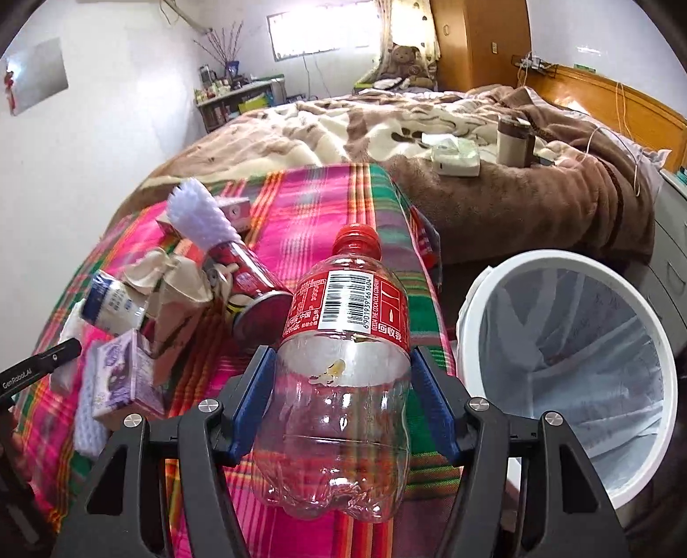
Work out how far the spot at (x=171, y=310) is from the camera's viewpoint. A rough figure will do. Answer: 146 mm or so.
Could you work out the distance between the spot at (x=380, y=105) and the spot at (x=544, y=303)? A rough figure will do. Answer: The distance is about 1249 mm.
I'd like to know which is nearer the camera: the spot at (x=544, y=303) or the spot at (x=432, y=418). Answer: Should be the spot at (x=432, y=418).
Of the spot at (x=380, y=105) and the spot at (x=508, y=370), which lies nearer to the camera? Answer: The closer one is the spot at (x=508, y=370).
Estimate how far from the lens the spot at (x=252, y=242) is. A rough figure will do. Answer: 282 mm.
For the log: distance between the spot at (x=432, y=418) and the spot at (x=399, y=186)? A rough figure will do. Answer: It comes to 480 mm.
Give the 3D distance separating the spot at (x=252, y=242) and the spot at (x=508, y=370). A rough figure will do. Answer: It's about 323 mm.
